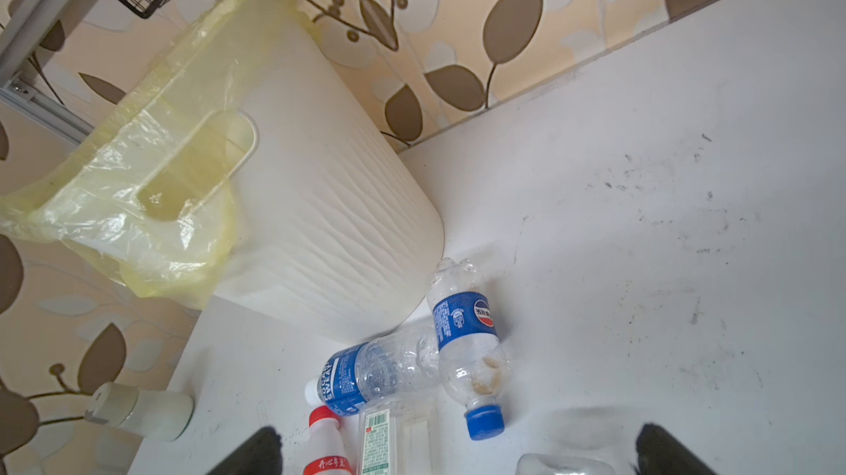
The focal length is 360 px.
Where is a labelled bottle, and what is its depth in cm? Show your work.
Position in the image: (381, 368)
Opposite edges: (363, 343), (381, 397)
Apparent size = sqrt((381 - 363)**2 + (397 - 343)**2) = 57 px
True size ~ 5.3 cm
Distance = focal length * true size / apparent size = 360 * 5.3 / 57 = 33.5 cm
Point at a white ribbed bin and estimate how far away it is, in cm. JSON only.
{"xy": [336, 256], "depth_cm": 33.1}
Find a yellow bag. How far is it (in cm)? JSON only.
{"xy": [137, 200], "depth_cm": 22.6}
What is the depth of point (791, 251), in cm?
27.4
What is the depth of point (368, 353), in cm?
35.1
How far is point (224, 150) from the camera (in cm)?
24.3
